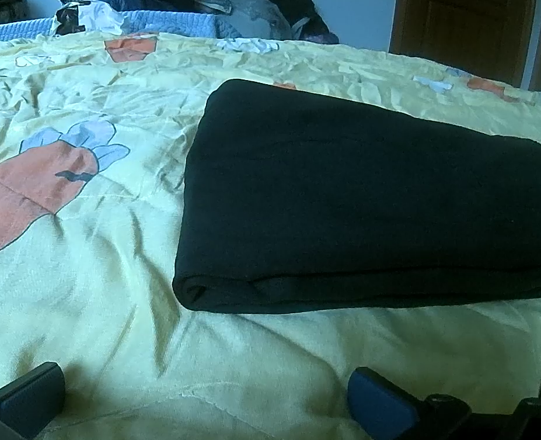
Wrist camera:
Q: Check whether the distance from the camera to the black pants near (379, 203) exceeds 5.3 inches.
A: yes
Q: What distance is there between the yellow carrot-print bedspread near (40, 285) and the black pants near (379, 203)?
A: 6.5 inches
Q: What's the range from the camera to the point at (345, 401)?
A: 5.4 inches
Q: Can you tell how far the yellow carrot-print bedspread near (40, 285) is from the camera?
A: 6.7 inches
